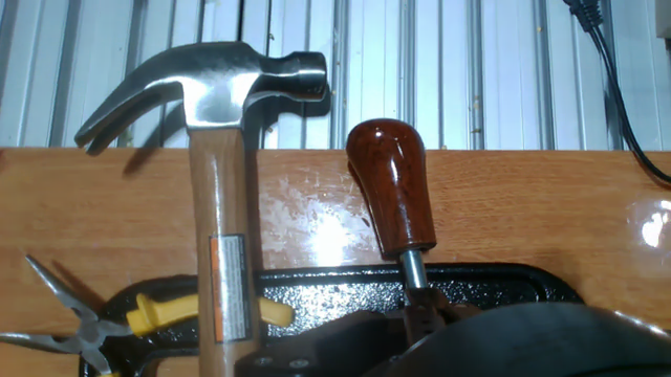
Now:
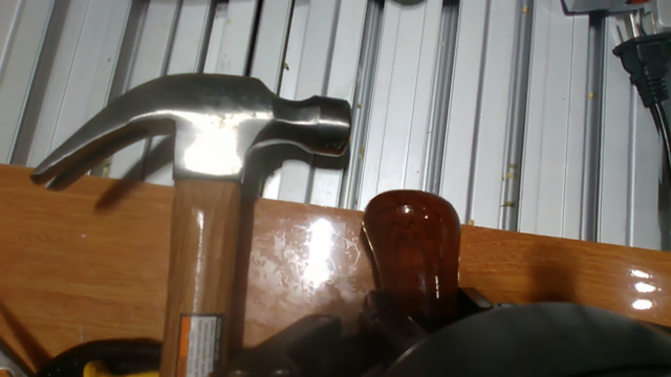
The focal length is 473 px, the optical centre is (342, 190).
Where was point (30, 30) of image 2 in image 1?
[50, 34]
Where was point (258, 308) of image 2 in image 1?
[273, 239]
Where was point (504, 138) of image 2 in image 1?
[466, 74]
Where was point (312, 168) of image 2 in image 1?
[304, 119]
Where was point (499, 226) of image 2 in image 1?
[469, 148]
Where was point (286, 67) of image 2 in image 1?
[272, 37]
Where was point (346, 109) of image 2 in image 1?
[321, 59]
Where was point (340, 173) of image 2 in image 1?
[327, 120]
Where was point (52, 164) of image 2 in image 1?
[90, 128]
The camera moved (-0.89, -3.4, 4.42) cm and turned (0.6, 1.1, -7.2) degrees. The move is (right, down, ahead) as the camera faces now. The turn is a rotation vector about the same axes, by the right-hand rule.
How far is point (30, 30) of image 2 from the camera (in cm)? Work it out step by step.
Same point in image 1: (50, 34)
Lens distortion: small
Corrected for the turn = (50, 34) rotated by (-0.6, -1.1, 7.2) degrees = (60, 2)
Shift in x = 60 - 30 = 30 px
Pixels from centre = 60 - 342 = -282 px
Depth = (focal length × move right - pixels from centre × move ahead) / shift = (473 × (-0.89) - (-282) × 4.42) / 30 = (-420.97 - (-1246.44)) / 30 = 825.47 / 30 = 27.5 cm
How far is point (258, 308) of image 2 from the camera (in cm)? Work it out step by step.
Same point in image 1: (273, 239)
Lens distortion: small
Corrected for the turn = (273, 239) rotated by (-0.6, -1.1, 7.2) degrees = (258, 235)
Shift in y = 235 - 308 = -73 px
Pixels from centre = 235 - 190 = 45 px
Depth = (focal length × move down - pixels from centre × move ahead) / shift = (473 × (-3.4) - 45 × 4.42) / (-73) = (-1608.2 - 198.9) / (-73) = -1807.1 / (-73) = 24.8 cm
